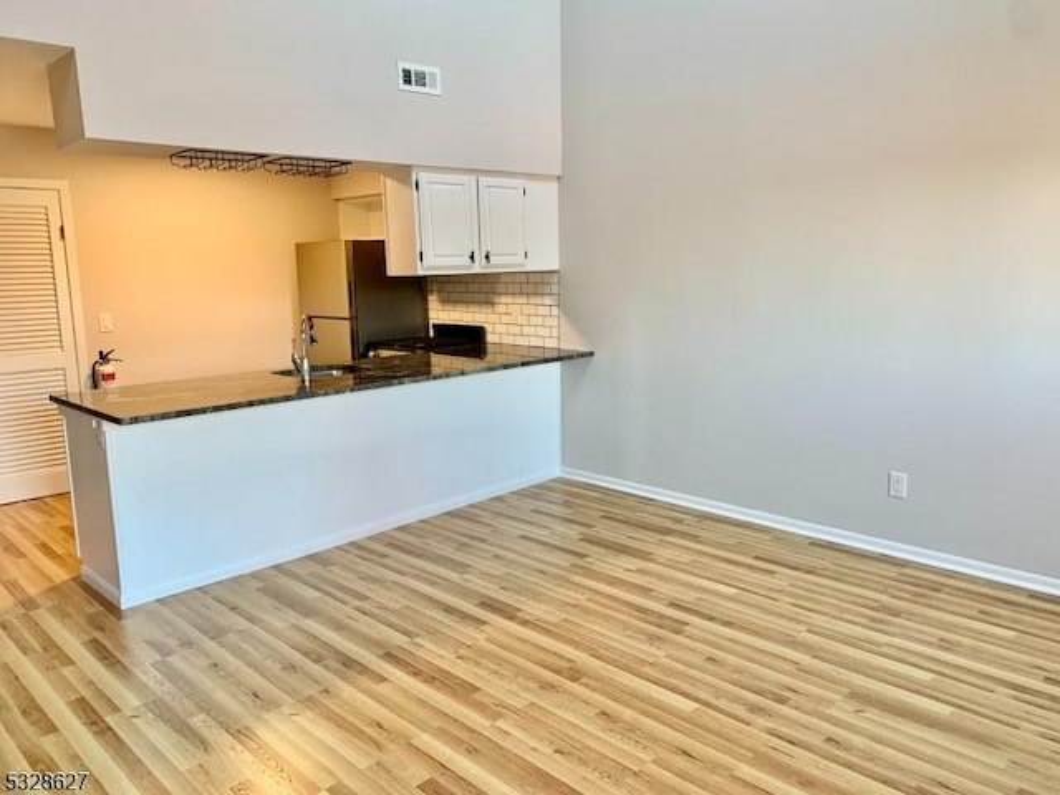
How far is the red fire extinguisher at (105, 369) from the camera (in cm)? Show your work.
Edge pixels: (109, 349), (101, 387)
Physical size ≈ 26.3 cm
Size in pixels = sqrt((109 - 101)^2 + (387 - 349)^2) = 39 px
Focal length ≈ 770 px
Distance from the camera = focal length * physical size / size in pixels = 770 * 26.3 / 39 = 519.3 cm
